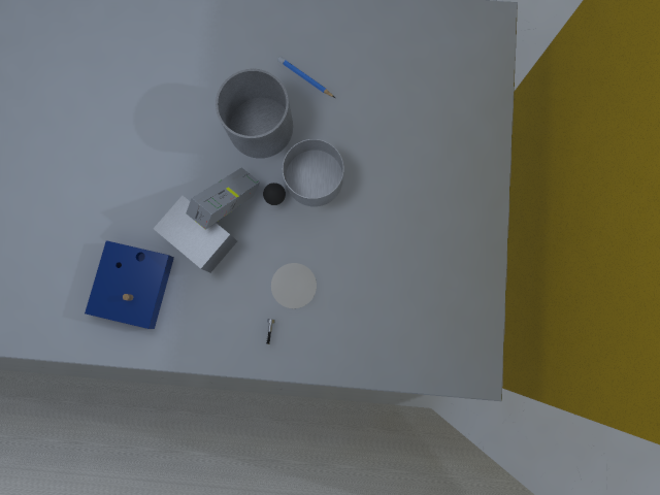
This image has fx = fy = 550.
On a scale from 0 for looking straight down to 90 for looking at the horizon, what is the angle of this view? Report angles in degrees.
Approx. 8 deg
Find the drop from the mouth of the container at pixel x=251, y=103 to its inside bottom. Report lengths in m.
Approx. 0.114 meters
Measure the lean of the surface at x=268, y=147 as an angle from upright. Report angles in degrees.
Approx. 0 deg
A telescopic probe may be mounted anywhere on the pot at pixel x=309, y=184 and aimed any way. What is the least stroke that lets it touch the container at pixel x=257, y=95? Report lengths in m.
Approx. 0.029 meters
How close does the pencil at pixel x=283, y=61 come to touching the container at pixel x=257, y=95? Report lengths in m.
Approx. 0.065 meters
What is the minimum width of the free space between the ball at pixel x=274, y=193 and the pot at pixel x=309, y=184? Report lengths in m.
Approx. 0.006 meters
